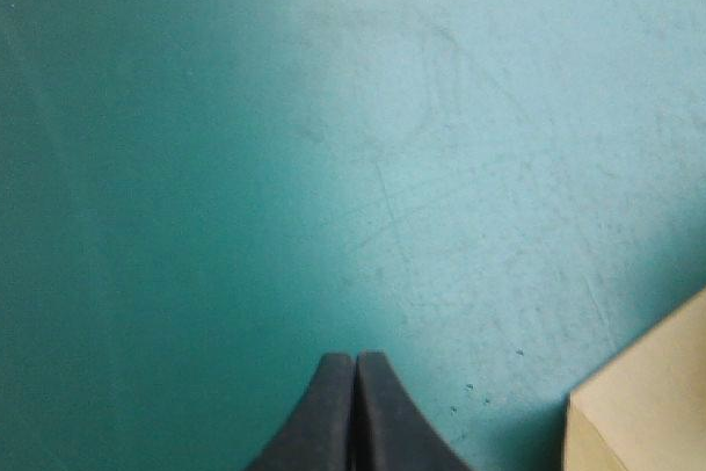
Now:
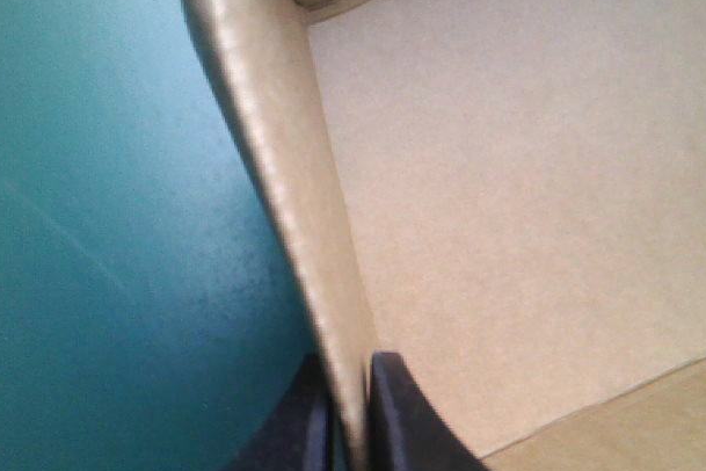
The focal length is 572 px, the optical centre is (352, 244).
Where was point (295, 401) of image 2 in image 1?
on the gripper
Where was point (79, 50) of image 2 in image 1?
out of view
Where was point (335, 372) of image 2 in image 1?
moved
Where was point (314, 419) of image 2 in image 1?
on the gripper
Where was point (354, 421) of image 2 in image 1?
moved
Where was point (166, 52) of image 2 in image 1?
out of view
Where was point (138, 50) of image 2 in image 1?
out of view
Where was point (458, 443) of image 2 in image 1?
on the gripper
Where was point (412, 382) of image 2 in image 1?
on the gripper
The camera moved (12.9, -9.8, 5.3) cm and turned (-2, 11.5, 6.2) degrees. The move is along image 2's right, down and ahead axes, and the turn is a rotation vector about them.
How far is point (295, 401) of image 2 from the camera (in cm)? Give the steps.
In image 1: it moves with the camera, so can't triangulate
Estimated depth ≈ 9.4 cm
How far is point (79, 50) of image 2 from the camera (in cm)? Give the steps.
In image 1: out of view, so can't triangulate
Estimated depth ≈ 24.2 cm
